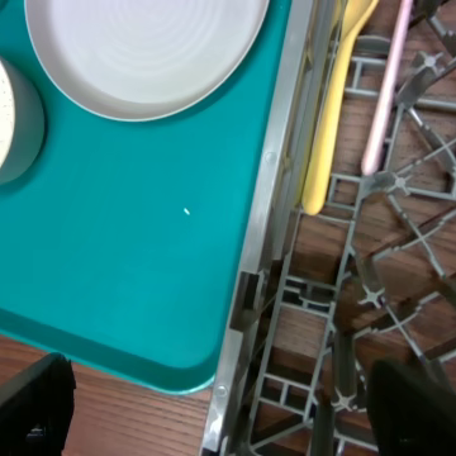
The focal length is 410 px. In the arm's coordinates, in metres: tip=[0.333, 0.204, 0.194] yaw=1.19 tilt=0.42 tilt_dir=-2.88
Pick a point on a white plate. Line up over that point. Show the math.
White plate: at (137, 56)
Going straight down, the gripper lands at: (293, 254)
Offset right in the image: about -0.117 m
Offset up in the image: about 0.139 m
Image right, in the arm's axes = (cos(yaw), sin(yaw)) = (cos(1.19), sin(1.19)) = (0.372, 0.928)
Image up, in the arm's axes = (-sin(yaw), cos(yaw)) = (-0.928, 0.372)
Move = offset right * image right + offset up * image up = -0.117 * (0.372, 0.928) + 0.139 * (-0.928, 0.372) = (-0.173, -0.057) m
New position = tip + move = (0.333, 0.204) + (-0.173, -0.057) = (0.160, 0.147) m
Length of the move = sqrt((-0.173)^2 + (-0.057)^2) = 0.182 m
Already lined up (within 0.02 m)? 0.182 >= 0.02, so no
